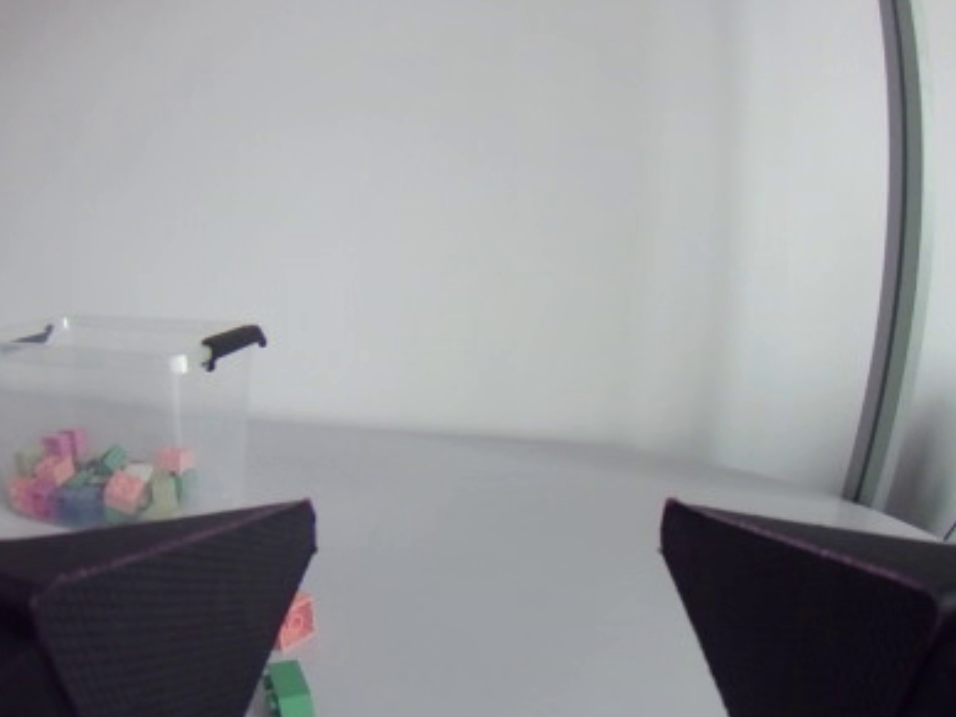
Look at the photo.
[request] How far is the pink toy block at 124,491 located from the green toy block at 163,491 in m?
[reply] 0.043 meters
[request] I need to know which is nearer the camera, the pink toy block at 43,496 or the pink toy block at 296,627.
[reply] the pink toy block at 296,627
